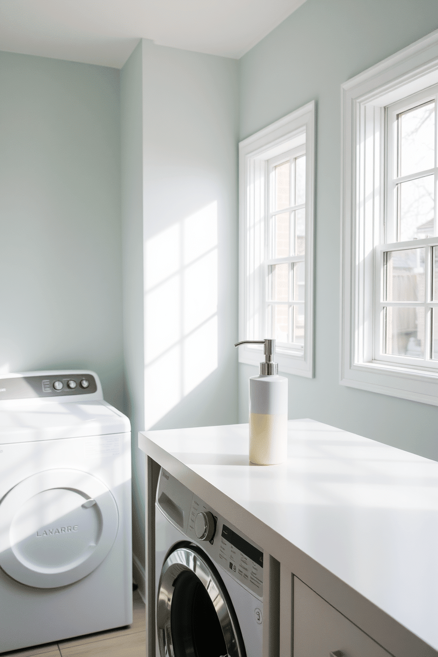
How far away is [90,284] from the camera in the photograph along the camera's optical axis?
291 cm

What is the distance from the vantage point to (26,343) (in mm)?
2770

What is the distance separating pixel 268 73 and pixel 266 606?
2340 millimetres

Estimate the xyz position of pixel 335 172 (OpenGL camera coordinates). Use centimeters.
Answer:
(46, 61, -209)

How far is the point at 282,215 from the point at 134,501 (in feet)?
5.49

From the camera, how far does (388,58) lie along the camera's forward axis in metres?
1.76

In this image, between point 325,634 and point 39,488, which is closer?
point 325,634

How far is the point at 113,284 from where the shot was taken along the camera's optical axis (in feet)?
9.72

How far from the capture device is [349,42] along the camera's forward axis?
1.98 m

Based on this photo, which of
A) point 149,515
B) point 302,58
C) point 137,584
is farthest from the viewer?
point 137,584

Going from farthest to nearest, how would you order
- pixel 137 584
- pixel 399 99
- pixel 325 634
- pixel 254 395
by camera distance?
pixel 137 584 > pixel 399 99 > pixel 254 395 > pixel 325 634

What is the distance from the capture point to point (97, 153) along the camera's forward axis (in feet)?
9.50

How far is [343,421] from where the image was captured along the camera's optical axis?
207 centimetres

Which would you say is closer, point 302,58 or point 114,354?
point 302,58

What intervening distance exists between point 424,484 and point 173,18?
2.22 m

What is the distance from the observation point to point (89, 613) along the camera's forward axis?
2.29 meters

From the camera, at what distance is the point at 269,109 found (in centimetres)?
253

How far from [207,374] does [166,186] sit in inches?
38.3

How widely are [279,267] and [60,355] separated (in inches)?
49.2

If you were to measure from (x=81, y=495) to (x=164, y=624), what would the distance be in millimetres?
944

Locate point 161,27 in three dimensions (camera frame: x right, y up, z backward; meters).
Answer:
(-0.27, 1.39, -2.45)

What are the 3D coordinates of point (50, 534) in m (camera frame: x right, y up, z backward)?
(-0.69, -0.84, -2.17)

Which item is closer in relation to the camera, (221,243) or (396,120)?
(396,120)
